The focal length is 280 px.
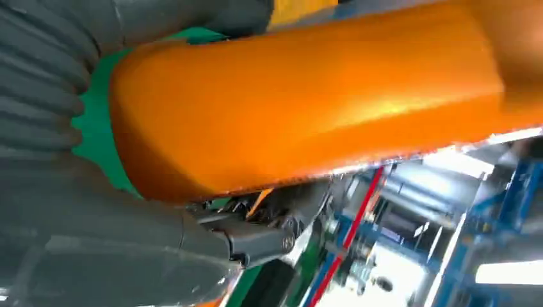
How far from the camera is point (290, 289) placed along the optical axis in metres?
0.845

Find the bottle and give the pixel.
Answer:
(308, 103)

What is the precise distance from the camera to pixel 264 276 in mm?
833
